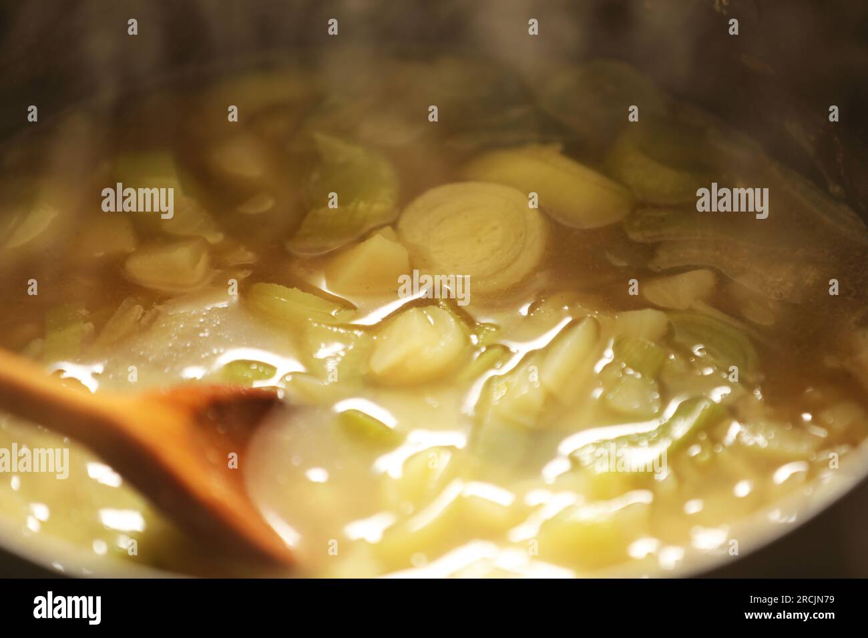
Taking point <493, 487> as the closer one, how much farther is point <503, 217>? (Unit: mm) Digits only. Answer: 36
Find the depth of the sliced vegetable at <555, 184>. (Unit: mm) Digits only. Answer: 271
What's the depth of point <167, 470> in this frame? (Unit: mm) Digits only. Answer: 220
How far does point <762, 353> lie from the point of view of this shot? (Unit: mm) Digits only. Answer: 247
Quick check: how far is the sliced vegetable at <555, 184> from point <503, 217>? (Unit: mm) Digits only. Answer: 14
